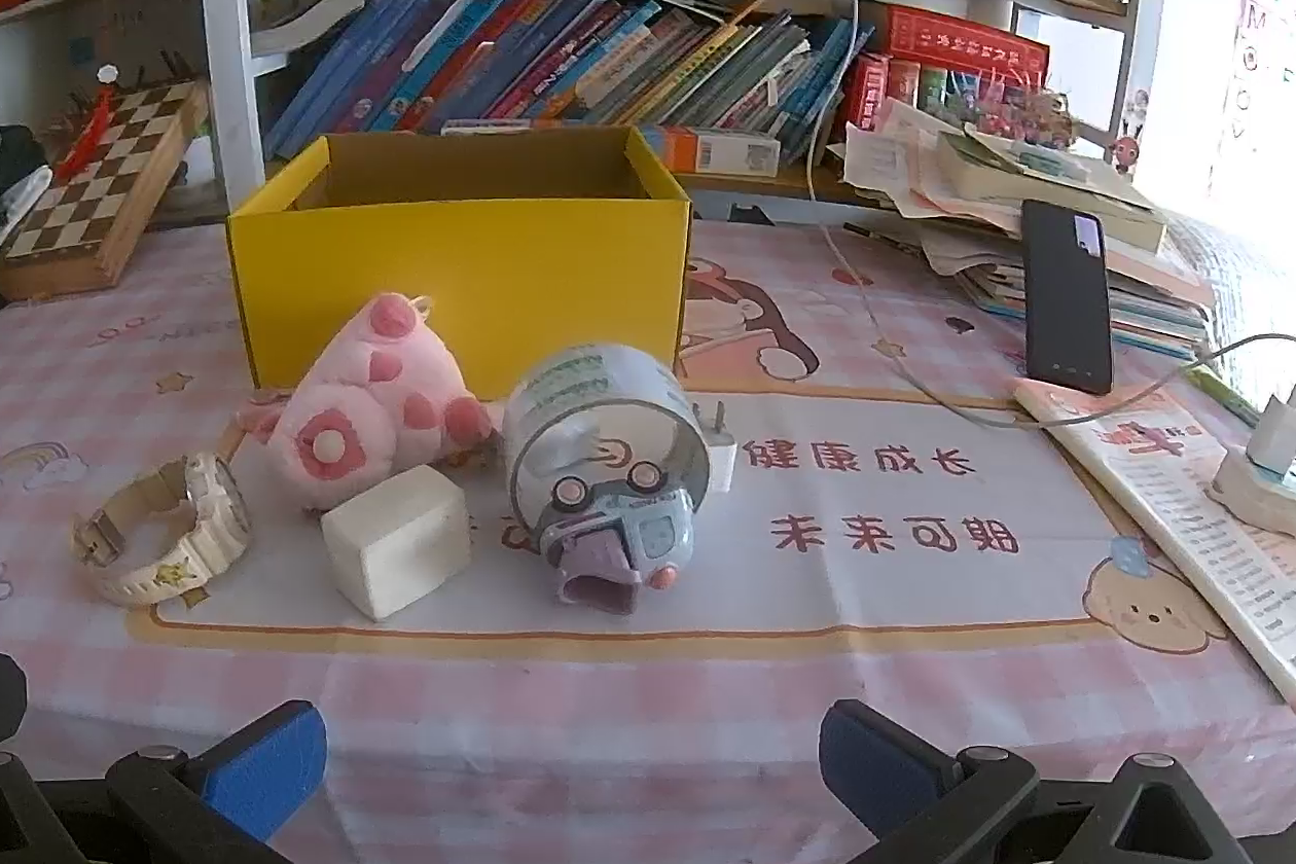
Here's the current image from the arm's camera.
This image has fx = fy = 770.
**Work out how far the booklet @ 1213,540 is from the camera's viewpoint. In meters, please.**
0.339 m.

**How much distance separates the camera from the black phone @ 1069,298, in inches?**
18.7 in.

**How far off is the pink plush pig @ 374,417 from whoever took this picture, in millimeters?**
320 mm.

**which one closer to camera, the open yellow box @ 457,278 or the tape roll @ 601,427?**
The tape roll.

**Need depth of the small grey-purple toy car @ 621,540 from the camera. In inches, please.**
11.1 in.

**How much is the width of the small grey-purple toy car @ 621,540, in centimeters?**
5.7 cm.

